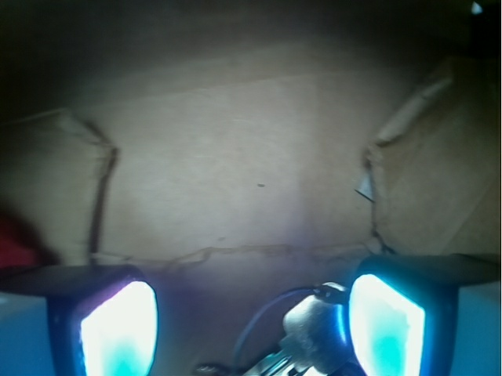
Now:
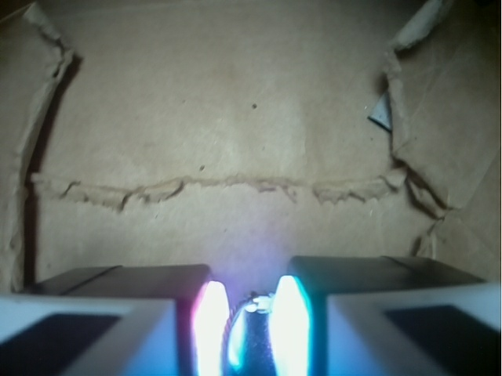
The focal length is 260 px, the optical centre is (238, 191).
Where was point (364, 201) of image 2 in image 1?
[349, 262]
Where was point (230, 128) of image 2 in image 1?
[243, 206]
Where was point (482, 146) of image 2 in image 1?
[456, 209]
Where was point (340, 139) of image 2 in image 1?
[331, 211]
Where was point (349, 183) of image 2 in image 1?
[337, 248]
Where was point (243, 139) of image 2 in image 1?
[253, 214]
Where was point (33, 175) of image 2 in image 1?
[94, 253]
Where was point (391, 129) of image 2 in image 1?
[374, 201]
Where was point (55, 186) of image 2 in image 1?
[113, 259]
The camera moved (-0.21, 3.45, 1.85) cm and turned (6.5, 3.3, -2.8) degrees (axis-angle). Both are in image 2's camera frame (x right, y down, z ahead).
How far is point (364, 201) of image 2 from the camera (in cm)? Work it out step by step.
Match in image 1: (349, 262)
Lens distortion: small
With the camera's turn undone = (349, 262) rotated by (-6.5, -3.3, 2.8) degrees = (331, 298)
Parallax in y = 298 − 201 = 97 px
Pixels from centre = 298 − 191 = 107 px
Depth = (focal length × move down − pixels from centre × move ahead) / parallax = (260 × 3.45 − 107 × 1.85) / 97 = (897 − 197.95) / 97 = 699.05 / 97 = 7.2 cm
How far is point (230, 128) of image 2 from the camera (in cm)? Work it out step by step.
Match in image 1: (243, 206)
Lens distortion: small
With the camera's turn undone = (243, 206) rotated by (-6.5, -3.3, 2.8) degrees = (226, 236)
Parallax in y = 236 − 128 = 108 px
Pixels from centre = 236 − 191 = 45 px
Depth = (focal length × move down − pixels from centre × move ahead) / parallax = (260 × 3.45 − 45 × 1.85) / 108 = (897 − 83.25) / 108 = 813.75 / 108 = 7.5 cm
